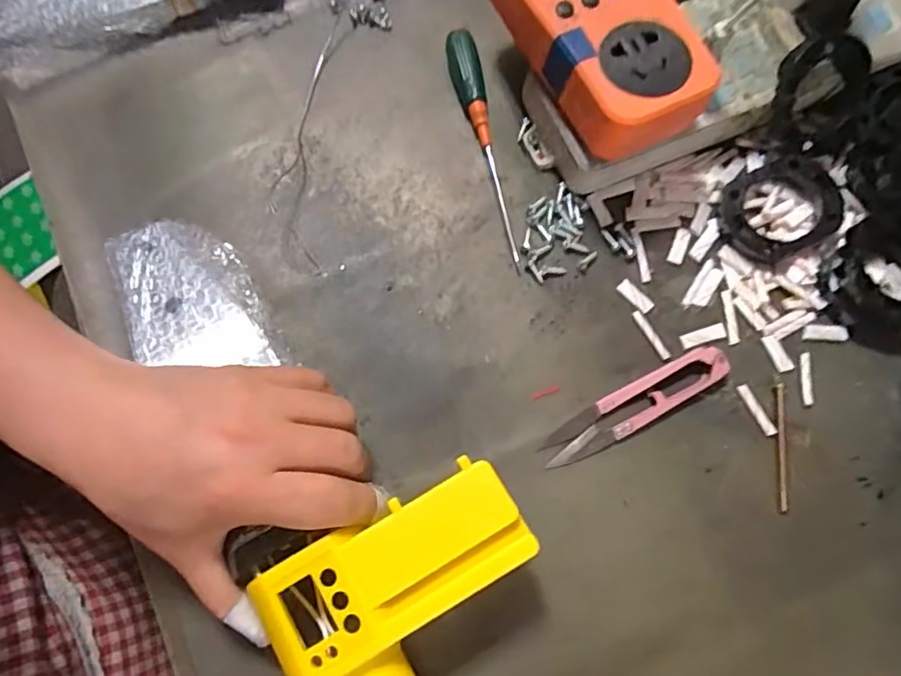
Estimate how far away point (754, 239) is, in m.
0.309
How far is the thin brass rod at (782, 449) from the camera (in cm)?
29.5
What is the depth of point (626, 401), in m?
0.294
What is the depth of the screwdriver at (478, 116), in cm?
32.9
